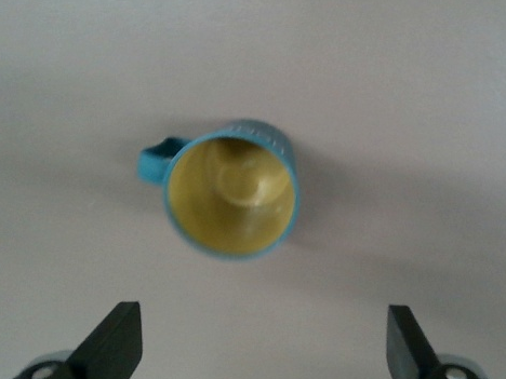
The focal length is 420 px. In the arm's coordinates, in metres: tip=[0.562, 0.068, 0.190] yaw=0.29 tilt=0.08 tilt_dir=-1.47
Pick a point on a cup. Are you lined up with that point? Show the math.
Cup: pixel (229, 180)
Where the gripper would land: (283, 190)
Gap right in the picture ≈ -0.045 m
Gap up in the picture ≈ 0.008 m
Picture right, in the arm's axes = (cos(yaw), sin(yaw)) = (cos(0.29), sin(0.29)) = (0.958, 0.286)
Picture up, in the arm's axes = (-sin(yaw), cos(yaw)) = (-0.286, 0.958)
Move = gap right × picture right + gap up × picture up = -0.045 × (0.958, 0.286) + 0.008 × (-0.286, 0.958) = (-0.045, -0.005) m
New position = tip + move = (0.562, 0.068) + (-0.045, -0.005) = (0.517, 0.063) m
Length of the move = √((-0.045)² + (-0.005)²) = 0.045 m
Lined up (within 0.02 m)? 0.045 ≥ 0.02, so no
